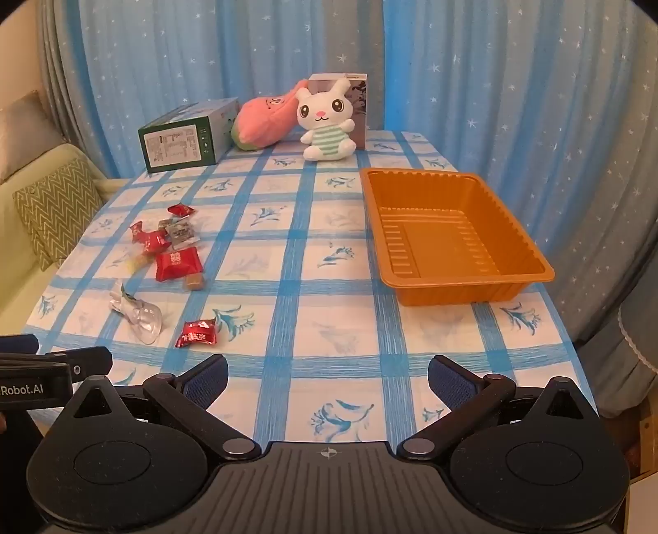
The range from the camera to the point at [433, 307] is 14 inches.
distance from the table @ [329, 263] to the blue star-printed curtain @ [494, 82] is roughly 30 inches
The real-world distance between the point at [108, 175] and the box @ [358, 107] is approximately 54 inches.
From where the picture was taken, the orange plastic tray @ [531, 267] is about 13 inches away.
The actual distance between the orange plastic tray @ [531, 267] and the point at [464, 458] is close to 14 inches.
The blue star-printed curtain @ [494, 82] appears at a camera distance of 25 inches.
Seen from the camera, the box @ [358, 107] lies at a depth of 25 inches.
